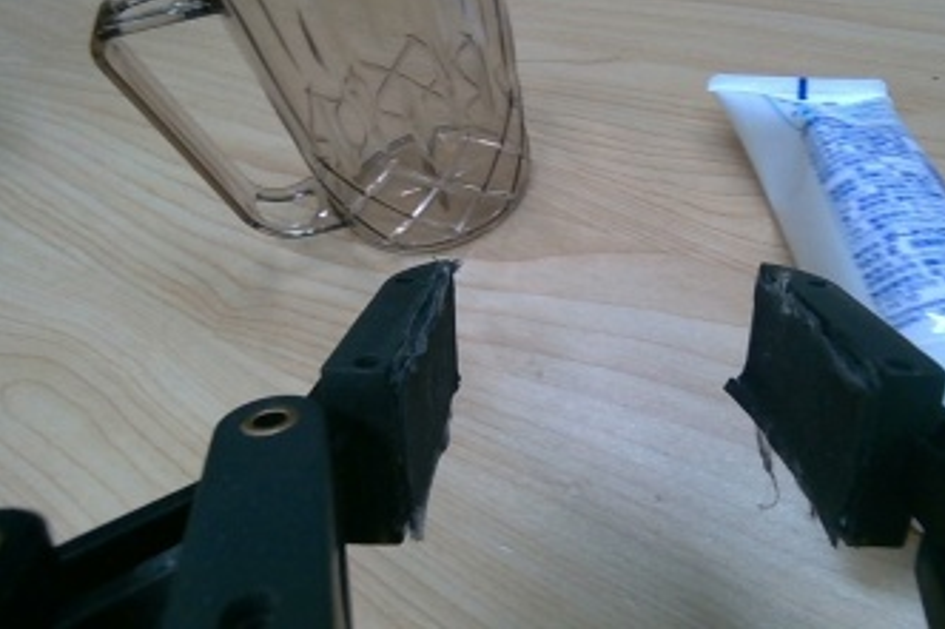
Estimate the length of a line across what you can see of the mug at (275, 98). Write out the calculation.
Real size ≈ 10.5 cm
Edges: (129, 98), (519, 98)
Apparent size = 519 - 129 = 390 px
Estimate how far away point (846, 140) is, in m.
0.162
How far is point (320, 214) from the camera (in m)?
0.211
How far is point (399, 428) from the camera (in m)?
0.073
